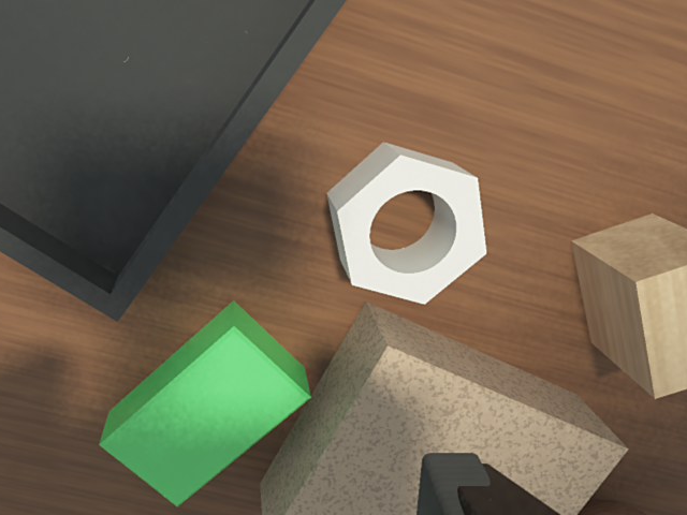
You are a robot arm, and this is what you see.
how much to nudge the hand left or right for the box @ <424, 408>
2.2 inches right.
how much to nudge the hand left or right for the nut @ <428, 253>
2.3 inches right.
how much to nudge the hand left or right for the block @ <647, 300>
4.5 inches right.
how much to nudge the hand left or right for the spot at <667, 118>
5.1 inches right.
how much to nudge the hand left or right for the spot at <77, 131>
1.6 inches left.
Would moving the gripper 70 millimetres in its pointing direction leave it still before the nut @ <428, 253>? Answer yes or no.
Yes.
